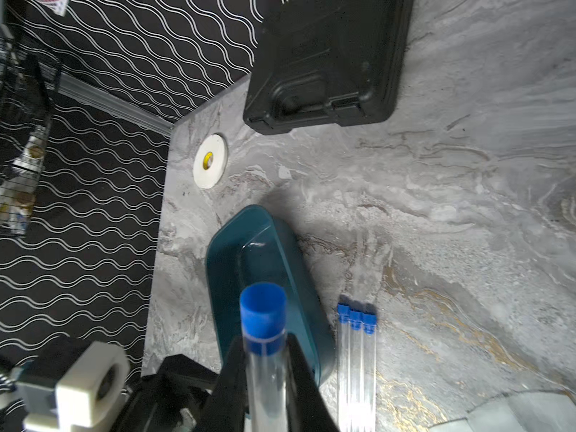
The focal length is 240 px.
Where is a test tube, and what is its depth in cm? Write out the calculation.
Location: (264, 363)
Opposite edges: (246, 357), (285, 357)
Apparent size = 285 - 246 = 39 px
Actual size: about 1.2 cm
Distance from the camera = focal length * actual size / apparent size = 240 * 1.2 / 39 = 7.4 cm
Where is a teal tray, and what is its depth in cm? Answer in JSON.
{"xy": [255, 252], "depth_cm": 42.6}
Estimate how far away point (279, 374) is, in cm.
8.0
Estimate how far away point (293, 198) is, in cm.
39.2
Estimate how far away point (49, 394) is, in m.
0.148
